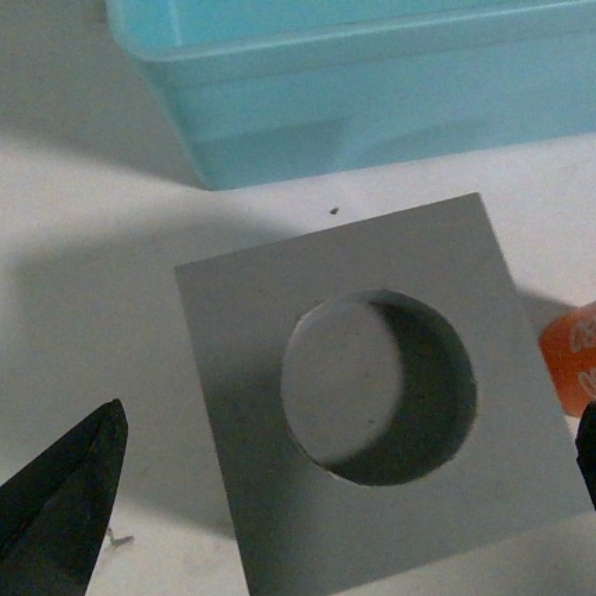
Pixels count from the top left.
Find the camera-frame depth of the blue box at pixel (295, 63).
15.2 cm
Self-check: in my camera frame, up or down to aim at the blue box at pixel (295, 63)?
up
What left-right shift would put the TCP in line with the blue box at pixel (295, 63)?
left by 0.7 cm
